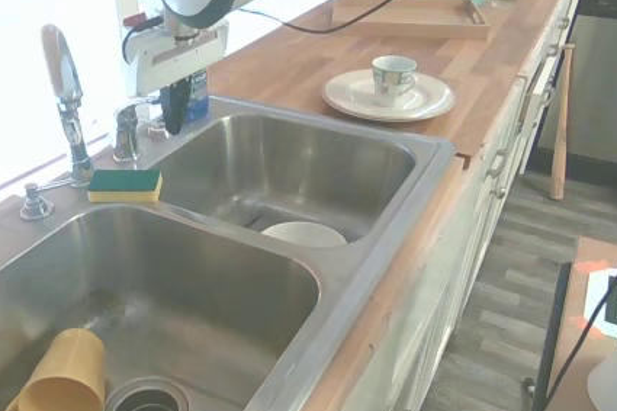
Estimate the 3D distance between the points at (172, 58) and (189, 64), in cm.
4.2
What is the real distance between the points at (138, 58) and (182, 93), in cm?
12.9
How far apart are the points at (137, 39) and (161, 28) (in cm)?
4.0
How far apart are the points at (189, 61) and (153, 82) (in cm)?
7.5
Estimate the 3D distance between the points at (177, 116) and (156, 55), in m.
0.13
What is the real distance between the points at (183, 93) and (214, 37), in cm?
9.5
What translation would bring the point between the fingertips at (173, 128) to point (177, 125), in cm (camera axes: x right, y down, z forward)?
0.8, -0.2, -1.4
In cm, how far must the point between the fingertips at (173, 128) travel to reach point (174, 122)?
2.5
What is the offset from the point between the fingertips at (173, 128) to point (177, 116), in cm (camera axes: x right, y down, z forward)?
0.9, -1.4, -2.4
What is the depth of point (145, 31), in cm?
74.9
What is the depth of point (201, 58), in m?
0.84
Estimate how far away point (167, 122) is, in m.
0.89
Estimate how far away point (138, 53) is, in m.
0.74
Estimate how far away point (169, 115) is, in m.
0.87
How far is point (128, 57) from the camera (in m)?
0.74
